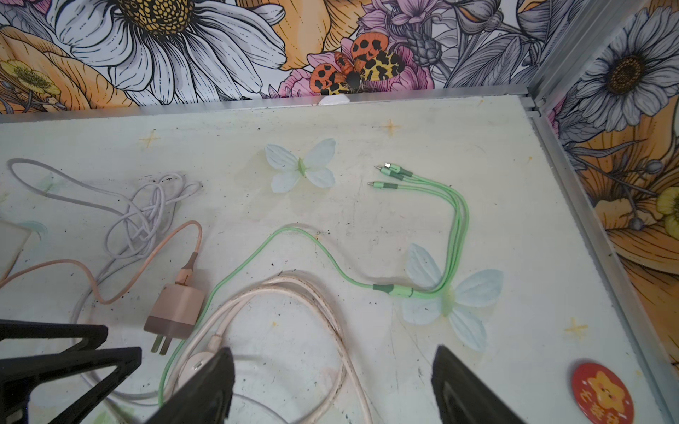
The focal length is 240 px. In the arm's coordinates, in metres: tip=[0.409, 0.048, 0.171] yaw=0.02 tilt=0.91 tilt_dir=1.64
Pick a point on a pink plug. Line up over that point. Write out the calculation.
Pink plug: pixel (176, 312)
Going straight down, the gripper lands at: (341, 351)
Error right in the image ≈ -0.161 m
Error up in the image ≈ 0.034 m
Image right, in the arm's axes = (cos(yaw), sin(yaw)) = (cos(0.02), sin(0.02)) = (1.000, 0.020)
Image up, in the arm's axes = (-sin(yaw), cos(yaw)) = (-0.020, 1.000)
Move = error right × image right + error up × image up = -0.161 × (1.000, 0.020) + 0.034 × (-0.020, 1.000) = (-0.162, 0.031) m
New position = tip + move = (0.409, 0.048) + (-0.162, 0.031) = (0.247, 0.079) m
Distance to move = √((-0.162)² + 0.031²) = 0.165 m
Lined up before the move (within 0.02 m)? 0.165 ≥ 0.02, so no
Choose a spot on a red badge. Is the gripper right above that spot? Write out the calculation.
Red badge: pixel (602, 392)
Going straight down, the gripper lands at: (341, 351)
Error right in the image ≈ 0.234 m
Error up in the image ≈ -0.034 m
Image right, in the arm's axes = (cos(yaw), sin(yaw)) = (cos(0.02), sin(0.02)) = (1.000, 0.020)
Image up, in the arm's axes = (-sin(yaw), cos(yaw)) = (-0.020, 1.000)
Move = error right × image right + error up × image up = 0.234 × (1.000, 0.020) + (-0.034) × (-0.020, 1.000) = (0.235, -0.029) m
New position = tip + move = (0.409, 0.048) + (0.235, -0.029) = (0.644, 0.019) m
Distance to move = √(0.235² + (-0.029)²) = 0.237 m
Lined up (within 0.02 m)? 0.237 ≥ 0.02, so no
